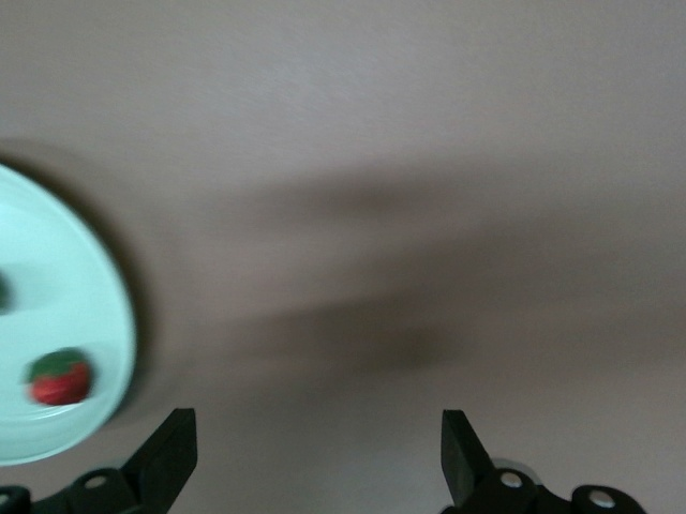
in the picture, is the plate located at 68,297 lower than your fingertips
No.
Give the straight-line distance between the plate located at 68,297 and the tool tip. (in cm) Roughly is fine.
19 centimeters.
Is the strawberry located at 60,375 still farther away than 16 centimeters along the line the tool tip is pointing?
No.
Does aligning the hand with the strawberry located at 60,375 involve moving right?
No.
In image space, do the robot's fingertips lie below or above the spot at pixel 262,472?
Above.
